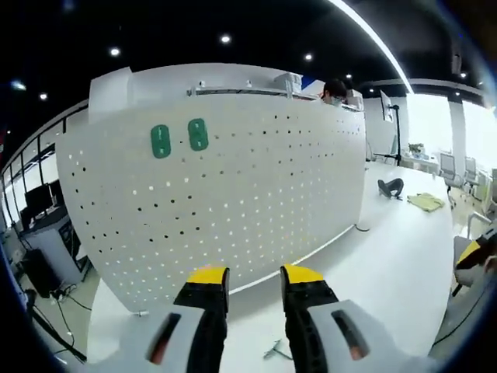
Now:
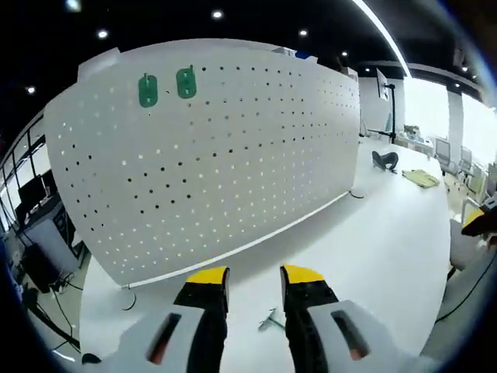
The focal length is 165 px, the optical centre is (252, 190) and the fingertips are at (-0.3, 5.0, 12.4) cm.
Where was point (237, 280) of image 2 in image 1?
[241, 315]
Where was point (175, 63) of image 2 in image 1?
[186, 113]
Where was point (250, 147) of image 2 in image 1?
[258, 187]
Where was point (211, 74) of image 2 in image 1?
[222, 125]
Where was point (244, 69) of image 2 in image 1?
[254, 118]
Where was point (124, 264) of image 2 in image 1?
[131, 287]
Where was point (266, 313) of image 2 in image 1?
[270, 344]
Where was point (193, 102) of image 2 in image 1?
[205, 155]
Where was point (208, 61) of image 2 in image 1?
[219, 112]
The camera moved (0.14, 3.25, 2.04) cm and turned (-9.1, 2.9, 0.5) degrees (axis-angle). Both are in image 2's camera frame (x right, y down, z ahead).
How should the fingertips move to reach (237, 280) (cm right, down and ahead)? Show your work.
Match in image 1: (241, 315)
Lens distortion: too large to triangulate
Depth by eye ≈ 25.9 cm
Right of the camera ≈ -2.6 cm
Down from the camera ≈ 16.1 cm
From the fingertips = (right, down, depth) − fingertips = (-2.6, 16.1, 25.9) − (-0.3, 5.0, 12.4) = (-2.3, 11.1, 13.5) cm
Between the fingers? no
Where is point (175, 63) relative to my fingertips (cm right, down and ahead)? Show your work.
Match in image 1: (186, 113)
Lens distortion: too large to triangulate
Depth by eye ≈ 15.0 cm
Right of the camera ≈ -10.1 cm
Down from the camera ≈ -16.7 cm
From the fingertips = (right, down, depth) − fingertips = (-10.1, -16.7, 15.0) − (-0.3, 5.0, 12.4) = (-9.8, -21.7, 2.6) cm
Between the fingers? no
